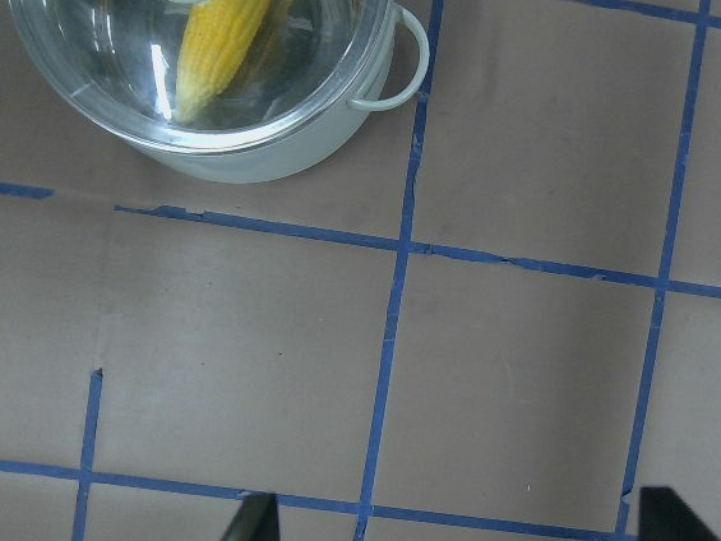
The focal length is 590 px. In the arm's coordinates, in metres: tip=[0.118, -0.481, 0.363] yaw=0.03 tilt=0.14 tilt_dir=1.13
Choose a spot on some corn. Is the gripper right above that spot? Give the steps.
Corn: pixel (222, 23)
Spot straight below the gripper: (401, 357)
Offset right in the picture: about -0.123 m
Offset up in the picture: about 0.247 m
Picture right, in the arm's axes = (cos(yaw), sin(yaw)) = (cos(0.03), sin(0.03)) = (1.000, 0.030)
Picture up, in the arm's axes = (-sin(yaw), cos(yaw)) = (-0.030, 1.000)
Move = offset right * picture right + offset up * picture up = -0.123 * (1.000, 0.030) + 0.247 * (-0.030, 1.000) = (-0.130, 0.243) m
Target = tip + move = (0.118, -0.481) + (-0.130, 0.243) = (-0.012, -0.238) m
Distance to move = sqrt((-0.130)^2 + 0.243^2) = 0.276 m
Lined up (within 0.02 m)? 0.276 >= 0.02, so no
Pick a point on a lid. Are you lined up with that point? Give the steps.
Lid: pixel (199, 68)
Spot straight below the gripper: (401, 357)
Offset right in the picture: about -0.141 m
Offset up in the picture: about 0.219 m
Picture right, in the arm's axes = (cos(yaw), sin(yaw)) = (cos(0.03), sin(0.03)) = (1.000, 0.030)
Picture up, in the arm's axes = (-sin(yaw), cos(yaw)) = (-0.030, 1.000)
Move = offset right * picture right + offset up * picture up = -0.141 * (1.000, 0.030) + 0.219 * (-0.030, 1.000) = (-0.148, 0.215) m
Target = tip + move = (0.118, -0.481) + (-0.148, 0.215) = (-0.030, -0.266) m
Distance to move = sqrt((-0.148)^2 + 0.215^2) = 0.261 m
Lined up (within 0.02 m)? 0.261 >= 0.02, so no
